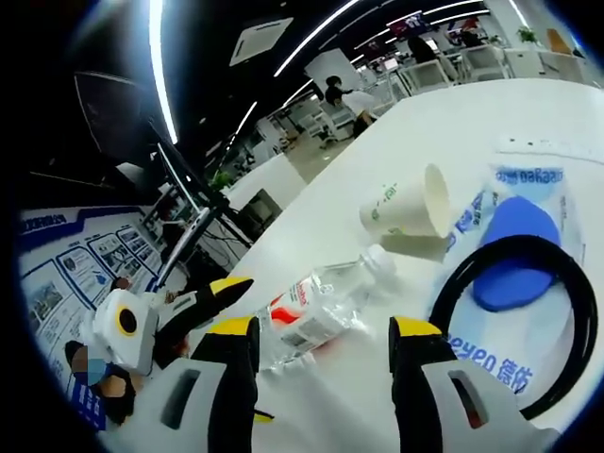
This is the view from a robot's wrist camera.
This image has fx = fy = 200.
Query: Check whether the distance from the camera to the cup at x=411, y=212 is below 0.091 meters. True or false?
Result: False
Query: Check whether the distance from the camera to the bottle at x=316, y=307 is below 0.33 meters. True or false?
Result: True
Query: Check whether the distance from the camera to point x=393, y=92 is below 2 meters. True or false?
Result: False
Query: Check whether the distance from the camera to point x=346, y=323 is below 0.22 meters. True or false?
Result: True
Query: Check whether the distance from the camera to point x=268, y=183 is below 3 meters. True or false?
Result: True
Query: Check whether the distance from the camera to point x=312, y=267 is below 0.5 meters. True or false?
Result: True
